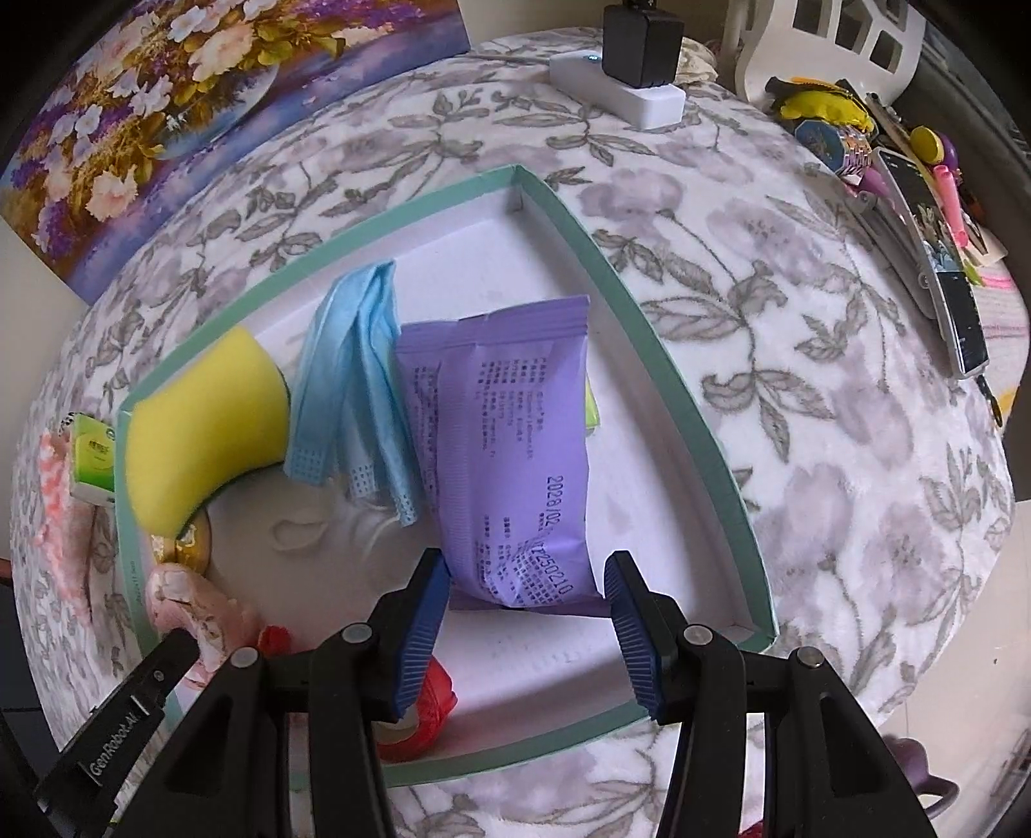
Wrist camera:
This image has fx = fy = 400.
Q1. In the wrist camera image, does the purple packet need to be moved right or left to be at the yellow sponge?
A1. left

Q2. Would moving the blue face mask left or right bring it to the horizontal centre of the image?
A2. right

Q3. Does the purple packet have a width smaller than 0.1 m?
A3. yes

